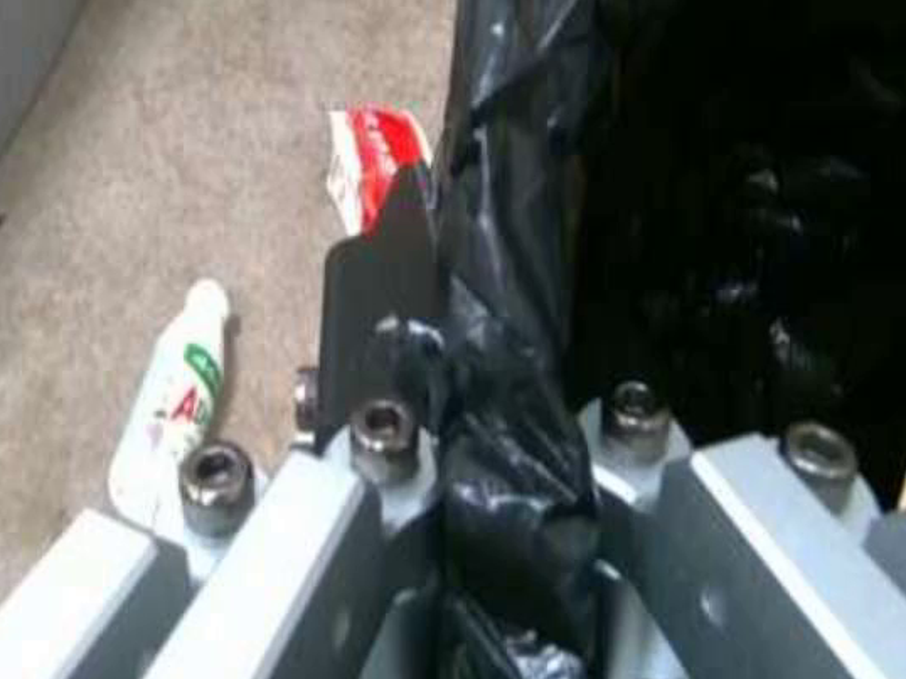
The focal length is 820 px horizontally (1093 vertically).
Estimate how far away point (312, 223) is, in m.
0.661
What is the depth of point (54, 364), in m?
0.602
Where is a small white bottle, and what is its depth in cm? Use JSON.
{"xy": [174, 410], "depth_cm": 50.8}
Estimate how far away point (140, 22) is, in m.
0.853
